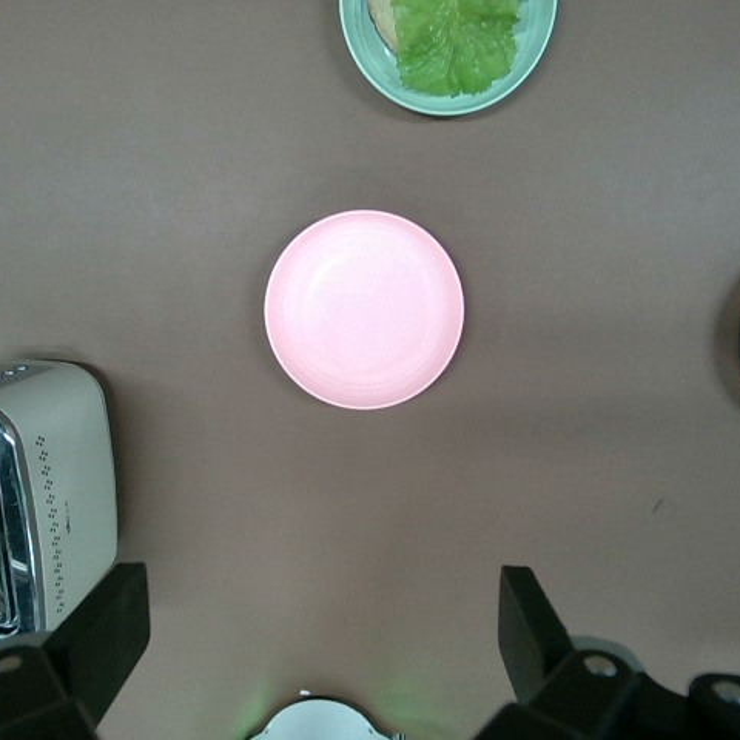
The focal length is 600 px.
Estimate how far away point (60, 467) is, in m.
0.538
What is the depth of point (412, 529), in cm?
65.8
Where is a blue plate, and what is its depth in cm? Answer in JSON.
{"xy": [375, 60], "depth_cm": 56.3}
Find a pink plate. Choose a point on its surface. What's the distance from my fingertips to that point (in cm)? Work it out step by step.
Where the fingertips would meet: at (323, 602), depth ≈ 16.4 cm
Pink plate: at (364, 309), depth ≈ 60.9 cm
Ahead = object depth − fingertip depth = 60.9 − 16.4 = 44.5 cm
Right of the fingertips ≈ 1.4 cm
Down from the fingertips ≈ -13.1 cm
Distance = √(ahead² + right² + down²) = √(44.5² + 1.4² + (-13.1)²) = 46.4 cm
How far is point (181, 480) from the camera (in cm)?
64.8
